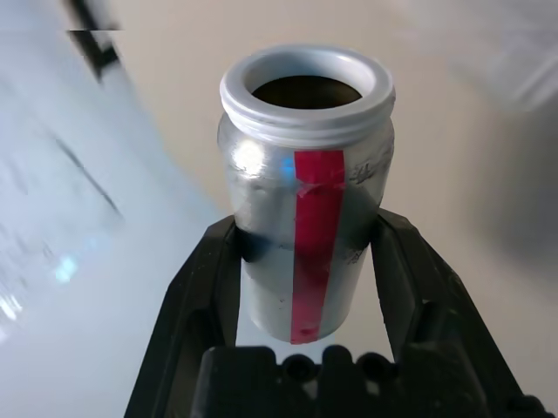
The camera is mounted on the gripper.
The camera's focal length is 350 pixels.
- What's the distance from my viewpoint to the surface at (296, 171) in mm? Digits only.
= 85
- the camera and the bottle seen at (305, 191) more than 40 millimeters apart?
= Yes.
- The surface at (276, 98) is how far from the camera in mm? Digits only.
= 107
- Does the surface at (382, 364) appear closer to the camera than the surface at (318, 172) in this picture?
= Yes.
